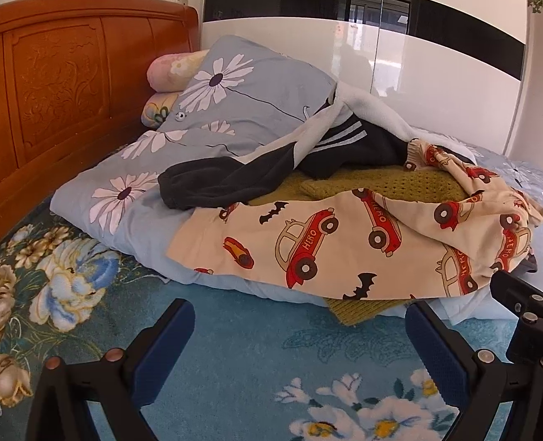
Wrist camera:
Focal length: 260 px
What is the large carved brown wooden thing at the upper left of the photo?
A bed headboard
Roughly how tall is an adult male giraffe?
About 5 to 5.5 metres
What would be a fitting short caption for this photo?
Clothes piled on a flowery bed
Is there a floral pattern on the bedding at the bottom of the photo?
Yes, it has flowers
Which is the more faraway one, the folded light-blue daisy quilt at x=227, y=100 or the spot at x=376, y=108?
folded light-blue daisy quilt
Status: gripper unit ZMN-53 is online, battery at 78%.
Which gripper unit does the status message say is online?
The unit that is online is ZMN-53.
